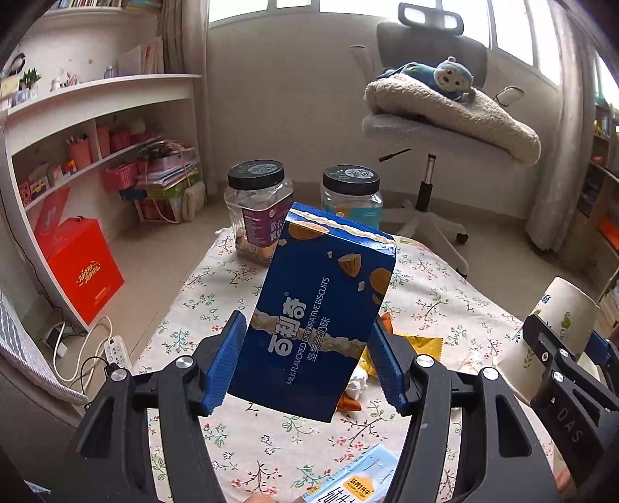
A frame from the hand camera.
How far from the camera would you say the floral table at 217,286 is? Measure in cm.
37.9
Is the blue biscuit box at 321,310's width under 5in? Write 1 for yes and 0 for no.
1
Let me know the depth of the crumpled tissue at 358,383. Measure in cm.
22.4
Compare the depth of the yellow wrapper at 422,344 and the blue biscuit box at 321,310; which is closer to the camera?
blue biscuit box
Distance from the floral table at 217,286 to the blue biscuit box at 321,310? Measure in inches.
12.5
